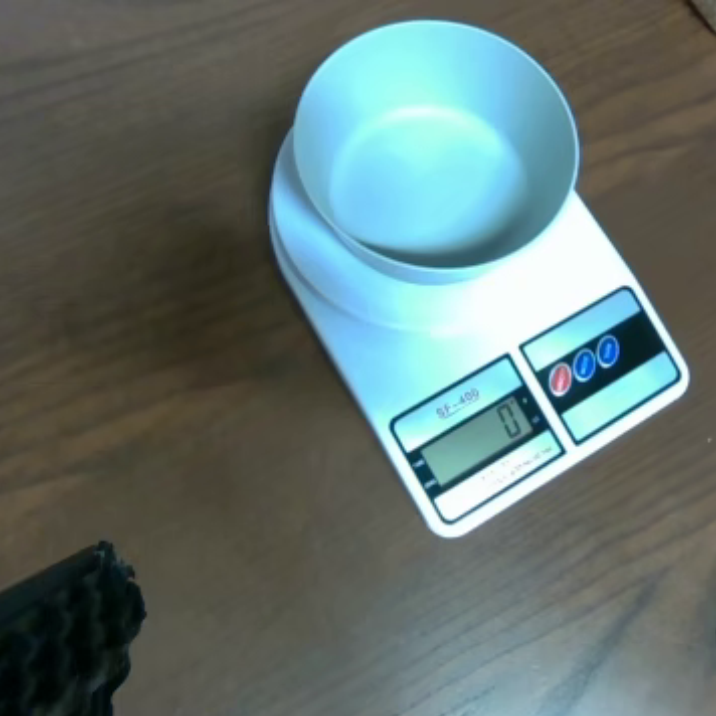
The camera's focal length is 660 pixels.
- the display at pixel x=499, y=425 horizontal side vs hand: right
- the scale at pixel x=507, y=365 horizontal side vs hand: right
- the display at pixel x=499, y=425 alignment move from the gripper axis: right: 3.0cm / down: 9.1cm
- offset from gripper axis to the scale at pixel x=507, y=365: right: 3.5cm / down: 6.8cm
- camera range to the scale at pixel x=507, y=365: 31.5cm
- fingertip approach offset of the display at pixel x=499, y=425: 19.4cm
